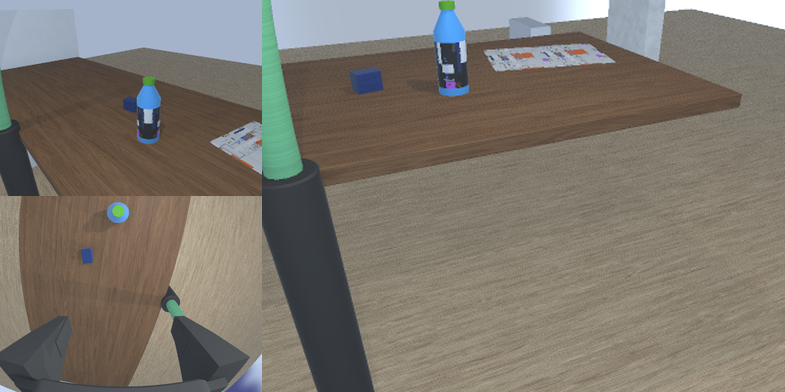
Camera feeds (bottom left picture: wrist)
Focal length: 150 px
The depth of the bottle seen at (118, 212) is 32.3 cm.
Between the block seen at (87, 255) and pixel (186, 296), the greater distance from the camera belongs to pixel (186, 296).
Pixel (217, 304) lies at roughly 174.6 cm from the camera.
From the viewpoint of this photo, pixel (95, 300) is 62.6 cm away.
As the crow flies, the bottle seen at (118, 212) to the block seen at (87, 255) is 22.1 cm.
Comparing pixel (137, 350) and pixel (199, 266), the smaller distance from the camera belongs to pixel (137, 350).
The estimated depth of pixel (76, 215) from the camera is 45.6 cm.
